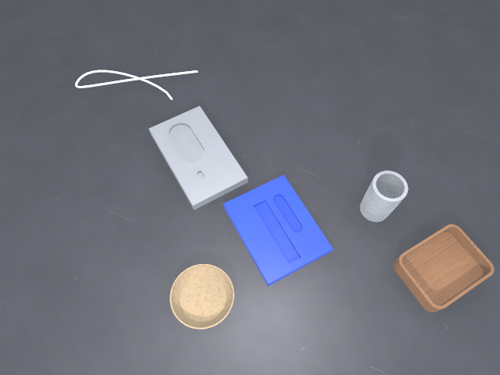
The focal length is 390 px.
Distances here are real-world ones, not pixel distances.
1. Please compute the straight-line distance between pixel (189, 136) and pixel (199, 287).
0.213m
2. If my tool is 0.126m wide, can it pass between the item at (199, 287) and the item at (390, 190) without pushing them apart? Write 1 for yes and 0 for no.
1
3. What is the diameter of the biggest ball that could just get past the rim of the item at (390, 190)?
0.033m
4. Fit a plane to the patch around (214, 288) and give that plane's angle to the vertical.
90°
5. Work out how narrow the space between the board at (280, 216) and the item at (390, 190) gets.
0.062m
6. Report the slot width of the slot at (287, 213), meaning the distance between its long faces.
0.015m
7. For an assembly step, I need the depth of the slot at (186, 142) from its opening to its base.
0.004m
